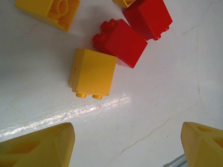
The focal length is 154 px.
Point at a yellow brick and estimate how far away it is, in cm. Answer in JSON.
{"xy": [92, 73], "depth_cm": 13.4}
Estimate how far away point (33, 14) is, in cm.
11.8
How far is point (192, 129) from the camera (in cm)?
8.0
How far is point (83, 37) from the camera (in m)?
0.155
